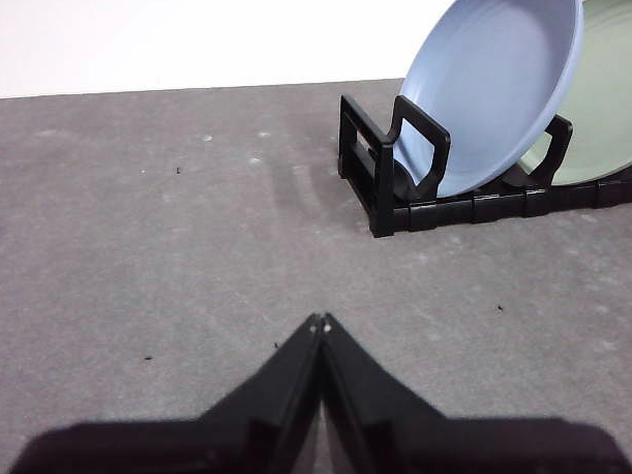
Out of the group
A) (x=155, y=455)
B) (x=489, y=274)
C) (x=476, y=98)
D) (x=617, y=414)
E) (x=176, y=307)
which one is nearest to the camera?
(x=155, y=455)

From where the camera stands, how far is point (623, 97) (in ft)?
1.304

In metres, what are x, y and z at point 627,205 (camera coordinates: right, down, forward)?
(0.272, -0.028, 0.410)

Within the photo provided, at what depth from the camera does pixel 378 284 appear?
32.3cm

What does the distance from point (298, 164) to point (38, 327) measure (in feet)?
0.905

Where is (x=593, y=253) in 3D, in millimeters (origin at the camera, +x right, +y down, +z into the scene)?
(207, 12, 351)

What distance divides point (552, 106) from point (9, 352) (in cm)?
36.5

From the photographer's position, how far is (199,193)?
16.84 inches

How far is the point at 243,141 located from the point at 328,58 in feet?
0.879

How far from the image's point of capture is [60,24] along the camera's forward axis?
24.75 inches

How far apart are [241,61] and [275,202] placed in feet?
1.206

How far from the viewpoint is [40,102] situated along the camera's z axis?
2.091ft

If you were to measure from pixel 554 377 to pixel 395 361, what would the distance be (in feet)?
0.282

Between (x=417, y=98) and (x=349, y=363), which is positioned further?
(x=417, y=98)

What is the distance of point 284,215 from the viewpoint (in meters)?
0.397

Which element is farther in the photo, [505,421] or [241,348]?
[241,348]

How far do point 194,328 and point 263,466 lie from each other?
23.6 centimetres

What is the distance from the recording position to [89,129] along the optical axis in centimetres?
55.4

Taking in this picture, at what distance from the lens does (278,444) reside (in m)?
0.073

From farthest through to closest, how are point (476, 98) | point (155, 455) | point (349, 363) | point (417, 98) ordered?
1. point (417, 98)
2. point (476, 98)
3. point (349, 363)
4. point (155, 455)

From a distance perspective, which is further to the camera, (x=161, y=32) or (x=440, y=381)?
(x=161, y=32)

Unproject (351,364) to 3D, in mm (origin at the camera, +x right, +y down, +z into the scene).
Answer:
(7, 27, 98)

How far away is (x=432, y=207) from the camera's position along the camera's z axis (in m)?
0.371
